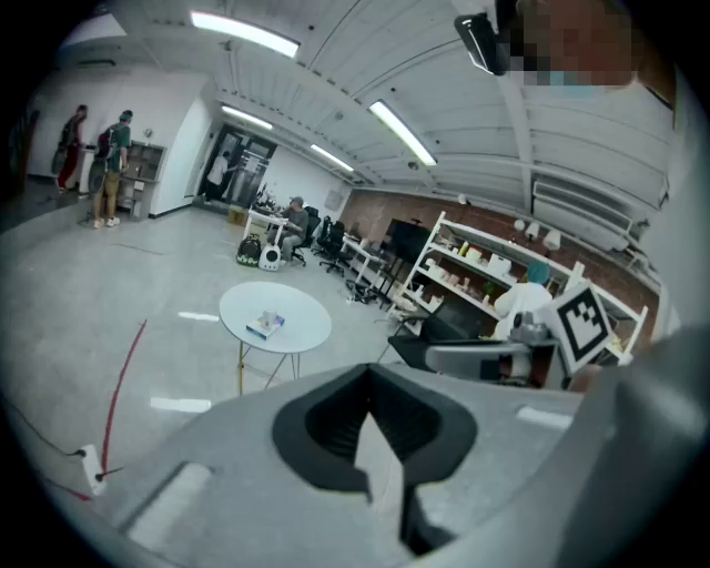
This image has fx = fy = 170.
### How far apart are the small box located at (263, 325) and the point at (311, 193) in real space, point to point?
5.92 m

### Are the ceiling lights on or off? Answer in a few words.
They are on.

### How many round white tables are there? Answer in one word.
One

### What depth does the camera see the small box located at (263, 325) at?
0.57 m

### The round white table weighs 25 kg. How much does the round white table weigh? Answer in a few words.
25 kg

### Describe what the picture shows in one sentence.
A fisheye view from a gripper shows a large workshop-like room with a round white table, shelves, desks and several people.

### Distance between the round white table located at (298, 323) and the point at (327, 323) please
0.16 m

